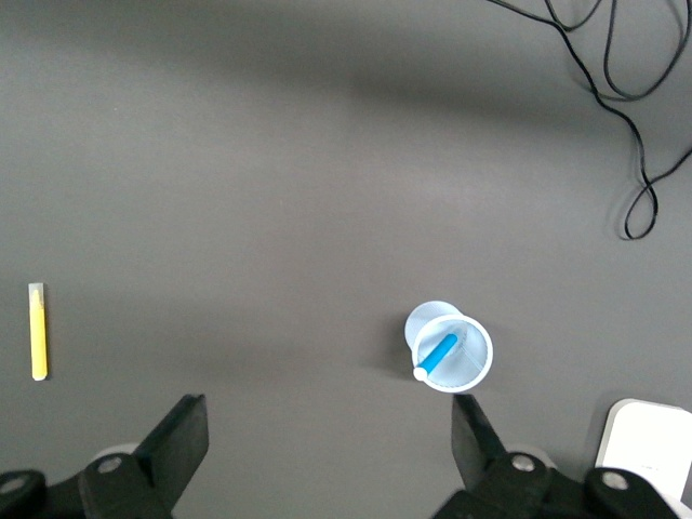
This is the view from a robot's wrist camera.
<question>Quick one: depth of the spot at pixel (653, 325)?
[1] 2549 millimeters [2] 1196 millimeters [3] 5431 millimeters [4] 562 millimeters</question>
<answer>[4] 562 millimeters</answer>
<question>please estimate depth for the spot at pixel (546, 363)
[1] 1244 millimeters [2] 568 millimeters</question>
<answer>[2] 568 millimeters</answer>
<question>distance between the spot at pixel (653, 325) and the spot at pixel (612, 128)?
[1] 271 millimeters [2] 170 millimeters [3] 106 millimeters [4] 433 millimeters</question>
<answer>[1] 271 millimeters</answer>
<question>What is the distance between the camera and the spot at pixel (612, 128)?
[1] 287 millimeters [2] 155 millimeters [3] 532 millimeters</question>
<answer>[3] 532 millimeters</answer>
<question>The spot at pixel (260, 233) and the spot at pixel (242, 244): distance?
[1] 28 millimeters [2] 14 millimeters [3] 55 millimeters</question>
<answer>[1] 28 millimeters</answer>
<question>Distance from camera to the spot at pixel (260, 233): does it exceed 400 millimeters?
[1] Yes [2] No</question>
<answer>[1] Yes</answer>
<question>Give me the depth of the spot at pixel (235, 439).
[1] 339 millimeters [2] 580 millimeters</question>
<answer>[2] 580 millimeters</answer>
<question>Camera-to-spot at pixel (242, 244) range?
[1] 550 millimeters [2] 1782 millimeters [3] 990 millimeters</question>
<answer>[1] 550 millimeters</answer>
